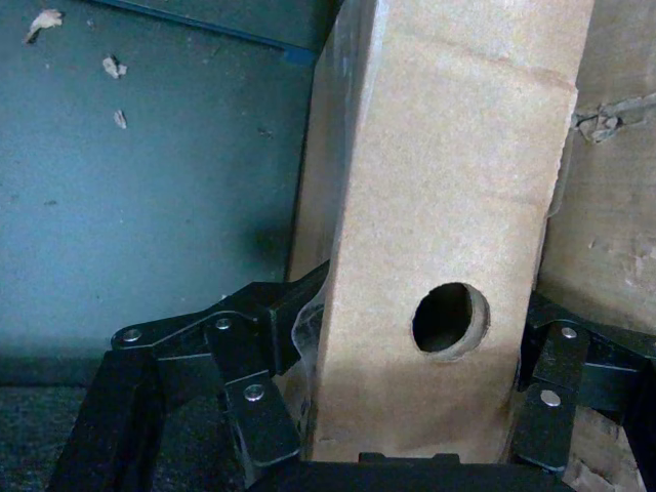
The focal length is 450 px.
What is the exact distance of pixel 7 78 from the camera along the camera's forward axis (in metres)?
0.208

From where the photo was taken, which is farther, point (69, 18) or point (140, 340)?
point (69, 18)

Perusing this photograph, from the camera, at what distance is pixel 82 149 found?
220mm

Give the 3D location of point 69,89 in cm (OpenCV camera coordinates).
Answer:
(-11.8, -7.2, 21.3)

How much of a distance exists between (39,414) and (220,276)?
0.332 ft

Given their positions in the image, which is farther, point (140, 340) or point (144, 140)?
point (144, 140)

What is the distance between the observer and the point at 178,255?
0.786 feet

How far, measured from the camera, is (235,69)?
0.226 m

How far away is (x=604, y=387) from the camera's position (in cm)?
10.3

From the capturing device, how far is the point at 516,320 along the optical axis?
0.349 ft

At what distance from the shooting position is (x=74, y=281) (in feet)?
0.757

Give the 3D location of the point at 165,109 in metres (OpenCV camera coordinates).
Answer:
(-0.079, -0.067, 0.224)

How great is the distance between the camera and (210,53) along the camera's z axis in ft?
0.730

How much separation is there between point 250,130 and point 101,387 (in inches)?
6.55

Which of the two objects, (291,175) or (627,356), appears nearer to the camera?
(627,356)

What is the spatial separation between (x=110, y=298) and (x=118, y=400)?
163 mm

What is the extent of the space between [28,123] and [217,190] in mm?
87

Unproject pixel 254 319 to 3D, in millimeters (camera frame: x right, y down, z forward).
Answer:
(-18, 19, 116)

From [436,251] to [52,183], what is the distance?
198mm

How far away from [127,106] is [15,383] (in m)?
0.150

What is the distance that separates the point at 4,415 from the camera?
207mm
